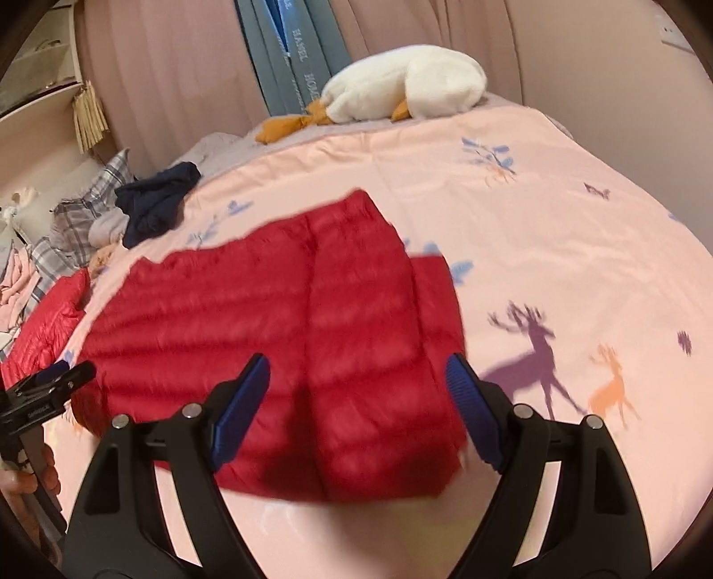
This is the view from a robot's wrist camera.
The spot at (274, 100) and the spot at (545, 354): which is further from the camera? the spot at (274, 100)
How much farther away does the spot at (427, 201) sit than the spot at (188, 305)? 183 mm
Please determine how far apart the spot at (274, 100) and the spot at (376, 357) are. 1400 mm
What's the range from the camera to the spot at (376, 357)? 146 mm
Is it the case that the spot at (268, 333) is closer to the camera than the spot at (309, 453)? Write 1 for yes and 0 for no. 0
